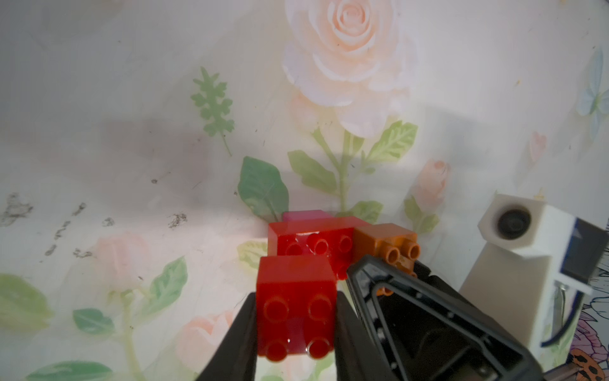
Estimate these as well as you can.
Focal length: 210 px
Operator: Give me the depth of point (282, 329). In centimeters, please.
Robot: 7.9 centimeters
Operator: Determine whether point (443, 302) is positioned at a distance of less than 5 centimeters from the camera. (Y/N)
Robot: N
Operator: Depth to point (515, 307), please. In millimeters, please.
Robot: 124 millimeters
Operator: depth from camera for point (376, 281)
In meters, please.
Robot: 0.108 meters
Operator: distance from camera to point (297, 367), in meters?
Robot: 0.179 meters
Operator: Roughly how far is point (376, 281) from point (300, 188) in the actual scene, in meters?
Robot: 0.076 meters
